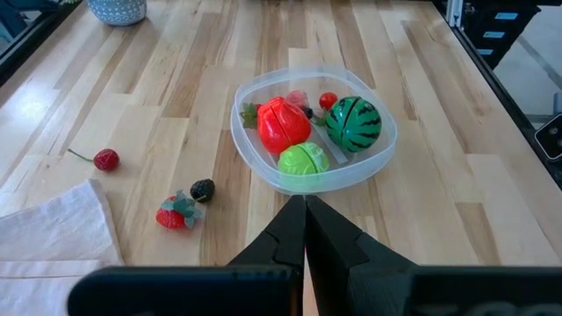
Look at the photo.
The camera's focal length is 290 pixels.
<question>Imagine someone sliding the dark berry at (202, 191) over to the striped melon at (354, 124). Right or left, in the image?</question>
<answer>right</answer>
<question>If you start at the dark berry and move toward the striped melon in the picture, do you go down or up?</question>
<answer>up</answer>
